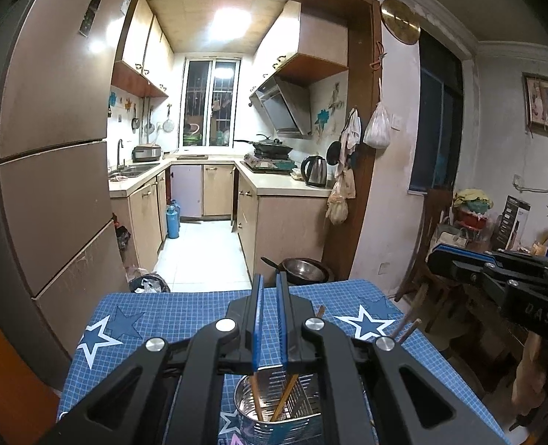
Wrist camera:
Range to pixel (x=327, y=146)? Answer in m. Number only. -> 1.632
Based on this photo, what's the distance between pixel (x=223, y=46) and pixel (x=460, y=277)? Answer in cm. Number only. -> 323.1
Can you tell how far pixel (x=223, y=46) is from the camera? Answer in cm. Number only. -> 222.1
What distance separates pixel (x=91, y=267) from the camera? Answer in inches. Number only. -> 23.8
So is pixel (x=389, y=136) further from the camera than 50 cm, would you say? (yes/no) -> Yes
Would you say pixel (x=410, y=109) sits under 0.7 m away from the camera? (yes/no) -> No
